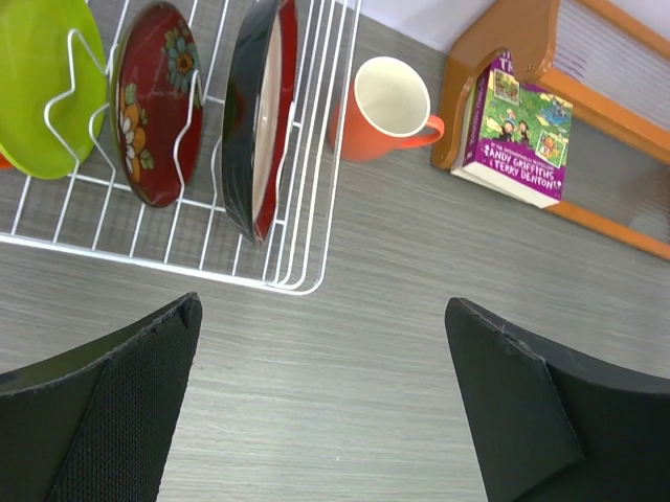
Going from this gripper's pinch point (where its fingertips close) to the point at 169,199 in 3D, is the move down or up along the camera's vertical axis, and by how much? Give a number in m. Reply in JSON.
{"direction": "up", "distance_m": 0.065}

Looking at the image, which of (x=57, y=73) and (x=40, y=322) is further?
(x=40, y=322)

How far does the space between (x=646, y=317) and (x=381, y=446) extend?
48.1 centimetres

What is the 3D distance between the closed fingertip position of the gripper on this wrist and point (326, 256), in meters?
0.292

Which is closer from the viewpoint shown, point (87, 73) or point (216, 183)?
point (87, 73)

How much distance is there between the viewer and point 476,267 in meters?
0.519

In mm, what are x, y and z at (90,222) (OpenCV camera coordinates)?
(-221, -28, 367)

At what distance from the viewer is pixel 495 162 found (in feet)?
1.513

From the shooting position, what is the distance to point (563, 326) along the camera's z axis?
558 mm

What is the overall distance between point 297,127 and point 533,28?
0.257 metres

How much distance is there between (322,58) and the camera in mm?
477

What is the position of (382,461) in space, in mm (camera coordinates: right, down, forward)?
(49, 221, 433)

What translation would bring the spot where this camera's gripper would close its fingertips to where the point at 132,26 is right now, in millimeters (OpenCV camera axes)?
(-127, -164, 111)

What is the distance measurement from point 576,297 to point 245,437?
0.478 meters

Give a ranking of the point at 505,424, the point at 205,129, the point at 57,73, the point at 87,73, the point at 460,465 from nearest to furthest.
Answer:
the point at 505,424 < the point at 57,73 < the point at 87,73 < the point at 205,129 < the point at 460,465

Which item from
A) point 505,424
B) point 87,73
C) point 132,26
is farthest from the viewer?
point 87,73

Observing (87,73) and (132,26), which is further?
(87,73)

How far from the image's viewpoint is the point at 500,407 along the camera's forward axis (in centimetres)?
10.2

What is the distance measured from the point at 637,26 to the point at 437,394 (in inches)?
18.66

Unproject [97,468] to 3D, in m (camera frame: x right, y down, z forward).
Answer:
(-0.047, 0.043, 0.081)

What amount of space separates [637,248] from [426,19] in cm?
47.9

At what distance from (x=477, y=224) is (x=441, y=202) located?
6.0 centimetres

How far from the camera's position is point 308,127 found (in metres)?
0.461

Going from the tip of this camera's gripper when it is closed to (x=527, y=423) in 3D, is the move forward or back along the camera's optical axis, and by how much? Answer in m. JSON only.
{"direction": "back", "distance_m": 0.061}

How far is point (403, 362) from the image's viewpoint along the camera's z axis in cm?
46.0

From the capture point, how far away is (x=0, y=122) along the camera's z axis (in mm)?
266

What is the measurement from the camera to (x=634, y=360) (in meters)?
0.601
